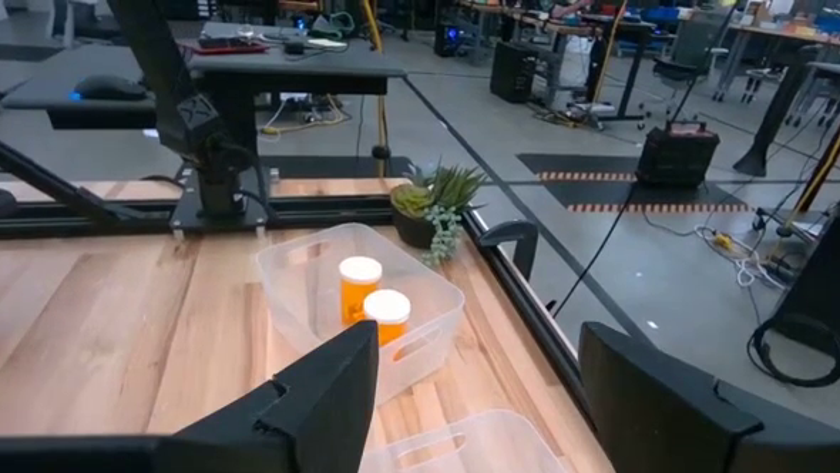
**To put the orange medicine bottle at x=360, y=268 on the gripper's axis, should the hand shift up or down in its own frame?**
down

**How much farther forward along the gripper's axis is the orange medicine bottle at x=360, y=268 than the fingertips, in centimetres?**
roughly 36.7cm

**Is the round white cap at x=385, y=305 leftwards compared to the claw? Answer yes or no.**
yes

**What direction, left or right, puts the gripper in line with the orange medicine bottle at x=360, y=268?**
left

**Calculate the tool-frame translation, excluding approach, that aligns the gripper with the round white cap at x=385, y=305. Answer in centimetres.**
6.5cm to the left, 14.2cm down

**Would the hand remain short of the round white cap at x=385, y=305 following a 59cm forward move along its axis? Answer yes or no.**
no

